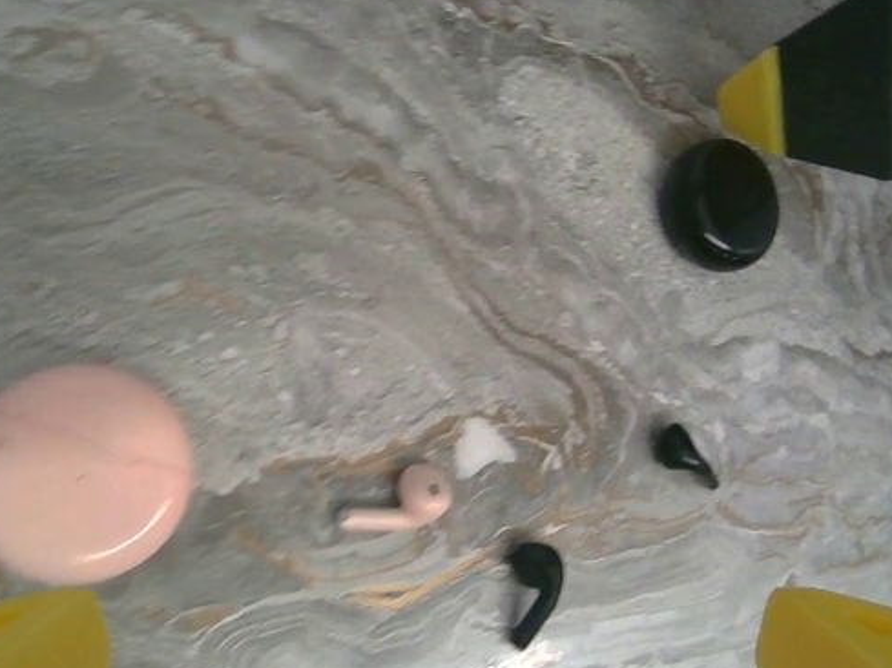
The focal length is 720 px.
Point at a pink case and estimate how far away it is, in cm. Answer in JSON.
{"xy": [75, 471], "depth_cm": 15.6}
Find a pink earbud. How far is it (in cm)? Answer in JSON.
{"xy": [420, 495], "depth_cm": 20.4}
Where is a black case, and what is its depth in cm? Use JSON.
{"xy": [721, 203], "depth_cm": 25.4}
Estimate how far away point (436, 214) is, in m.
0.225
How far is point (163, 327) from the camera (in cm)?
18.6
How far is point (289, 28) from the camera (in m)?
0.208
